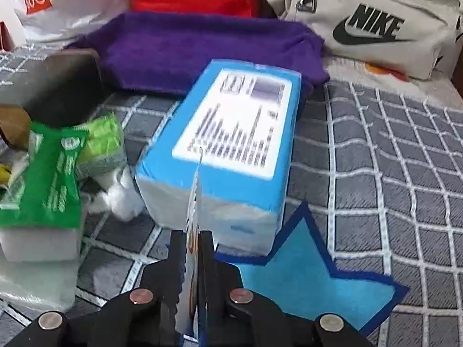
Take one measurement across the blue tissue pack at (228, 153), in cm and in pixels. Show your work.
True span ≈ 8.8 cm
Edges: (154, 141), (289, 164)
Apparent span = sqrt((289 - 154)^2 + (164 - 141)^2) = 137 px
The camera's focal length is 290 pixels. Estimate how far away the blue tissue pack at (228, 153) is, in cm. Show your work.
Distance from the camera = focal length * true span / apparent span = 290 * 8.8 / 137 = 18.6 cm
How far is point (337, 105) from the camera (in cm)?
29.5
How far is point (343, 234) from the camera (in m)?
0.19
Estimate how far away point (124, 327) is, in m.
0.07
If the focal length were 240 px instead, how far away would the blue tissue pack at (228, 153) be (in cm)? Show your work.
Distance from the camera = focal length * true span / apparent span = 240 * 8.8 / 137 = 15.4 cm
